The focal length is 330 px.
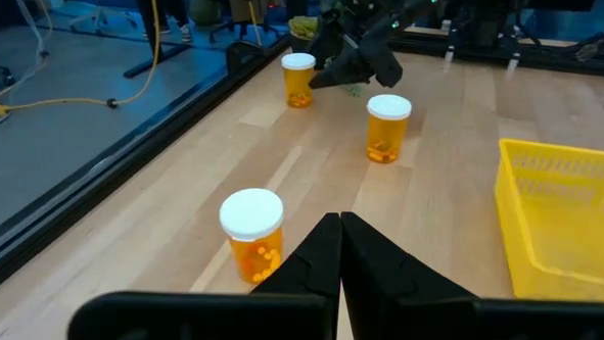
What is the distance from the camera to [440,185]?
357mm

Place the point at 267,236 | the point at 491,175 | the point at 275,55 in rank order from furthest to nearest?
the point at 275,55
the point at 491,175
the point at 267,236

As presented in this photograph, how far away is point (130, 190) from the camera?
13.92 inches

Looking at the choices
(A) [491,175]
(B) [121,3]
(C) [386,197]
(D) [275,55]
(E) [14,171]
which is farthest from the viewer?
(B) [121,3]

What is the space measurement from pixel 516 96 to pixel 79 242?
0.606 metres

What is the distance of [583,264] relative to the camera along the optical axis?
0.274m

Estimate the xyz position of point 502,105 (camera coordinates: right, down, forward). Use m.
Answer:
(0.297, -0.095, 0.490)

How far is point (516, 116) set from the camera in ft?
1.527

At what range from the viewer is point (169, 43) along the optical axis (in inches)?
129.79

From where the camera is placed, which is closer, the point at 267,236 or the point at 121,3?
the point at 267,236

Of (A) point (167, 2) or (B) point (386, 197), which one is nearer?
(B) point (386, 197)

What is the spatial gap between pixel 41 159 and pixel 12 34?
277.4cm

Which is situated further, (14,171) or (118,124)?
(118,124)

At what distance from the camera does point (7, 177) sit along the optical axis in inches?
68.04

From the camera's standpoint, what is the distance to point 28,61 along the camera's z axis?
9.722 ft

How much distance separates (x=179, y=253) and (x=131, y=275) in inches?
1.60

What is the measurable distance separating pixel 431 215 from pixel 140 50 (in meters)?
3.555

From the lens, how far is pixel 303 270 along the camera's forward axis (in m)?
0.067

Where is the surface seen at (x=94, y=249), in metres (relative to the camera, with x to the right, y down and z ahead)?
(-0.186, 0.072, 0.293)

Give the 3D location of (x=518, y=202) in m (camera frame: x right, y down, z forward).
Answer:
(0.167, 0.025, 0.255)

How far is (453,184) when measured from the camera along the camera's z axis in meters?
0.356

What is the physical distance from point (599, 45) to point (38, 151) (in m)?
2.451

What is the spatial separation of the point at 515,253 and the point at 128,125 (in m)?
2.302
